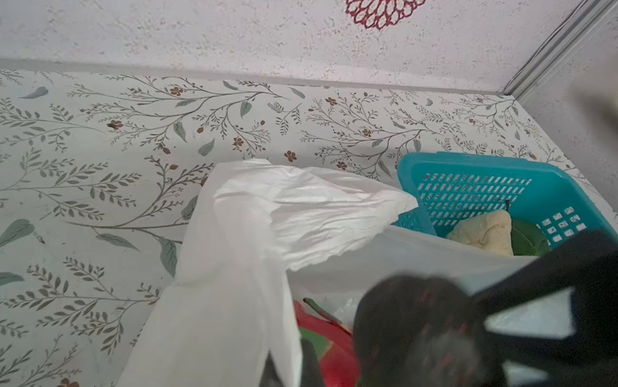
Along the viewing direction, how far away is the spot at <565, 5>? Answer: I'd say 64.4 cm.
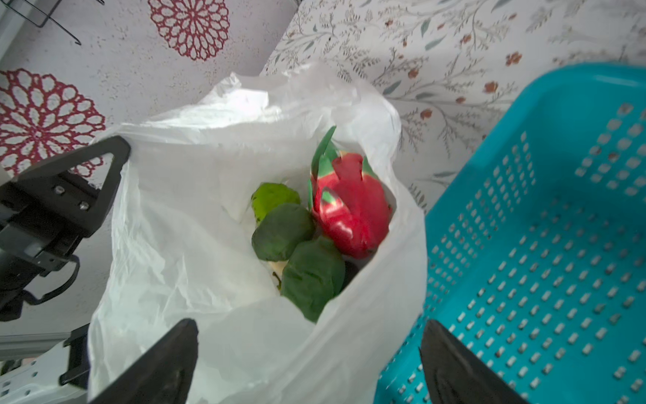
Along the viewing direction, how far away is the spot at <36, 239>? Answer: I'd say 18.3 cm.
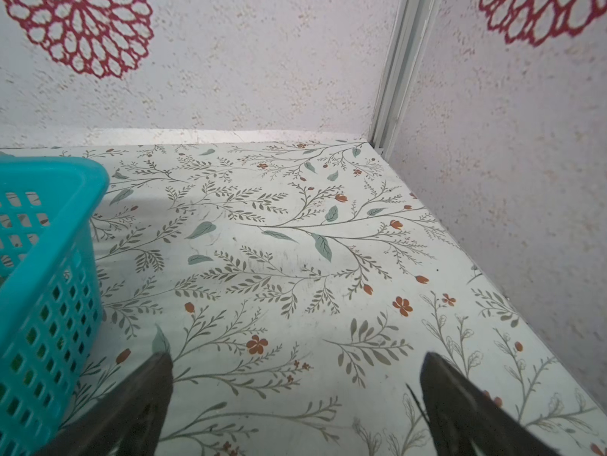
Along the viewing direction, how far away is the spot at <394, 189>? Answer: I'd say 35.9 cm.
